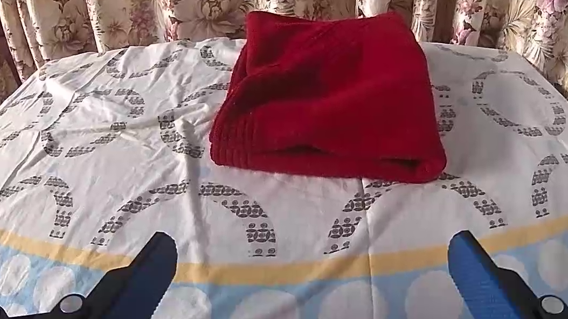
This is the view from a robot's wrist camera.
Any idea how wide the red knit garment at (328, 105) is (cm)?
Somewhere near 18.8 cm.
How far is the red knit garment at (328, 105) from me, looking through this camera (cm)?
It's 29.0 cm away.
